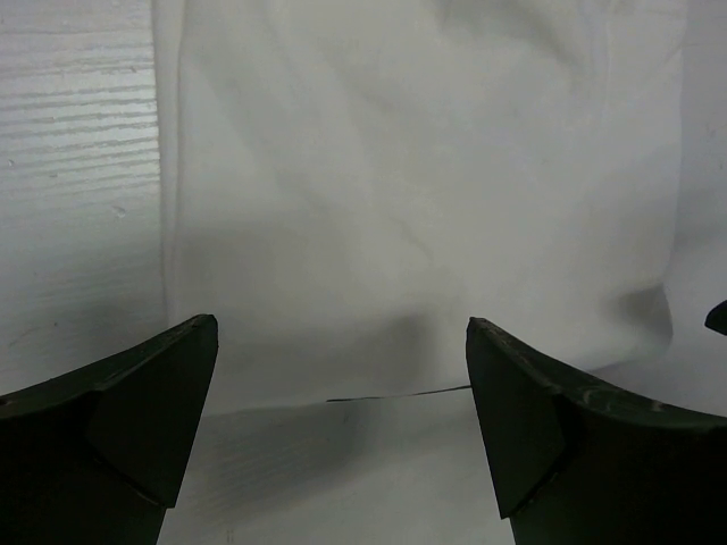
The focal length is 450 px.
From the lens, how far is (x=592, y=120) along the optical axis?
226 mm

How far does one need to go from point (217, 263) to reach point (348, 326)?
60 millimetres

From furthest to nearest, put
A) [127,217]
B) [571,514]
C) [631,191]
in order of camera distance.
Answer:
[631,191] → [127,217] → [571,514]

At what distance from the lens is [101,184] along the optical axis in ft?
0.49

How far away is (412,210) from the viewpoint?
0.635 feet

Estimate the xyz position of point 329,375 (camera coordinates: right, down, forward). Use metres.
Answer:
(-0.011, 0.042, 0.191)

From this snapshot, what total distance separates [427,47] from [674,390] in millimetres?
271

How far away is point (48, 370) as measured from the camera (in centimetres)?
15.4

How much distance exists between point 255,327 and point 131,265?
0.05 metres

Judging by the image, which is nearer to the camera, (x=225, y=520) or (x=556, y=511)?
(x=556, y=511)

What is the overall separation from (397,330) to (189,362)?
0.320 ft

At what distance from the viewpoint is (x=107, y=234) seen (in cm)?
15.4

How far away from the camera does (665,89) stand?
0.24 metres

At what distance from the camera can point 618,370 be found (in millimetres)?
267

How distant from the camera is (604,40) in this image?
0.724 feet

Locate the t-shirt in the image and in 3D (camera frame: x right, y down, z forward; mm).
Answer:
[409, 170], at (23, -45, 190)

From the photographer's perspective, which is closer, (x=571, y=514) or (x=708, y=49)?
(x=571, y=514)

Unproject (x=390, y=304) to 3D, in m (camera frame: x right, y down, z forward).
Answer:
(0.015, 0.012, 0.195)
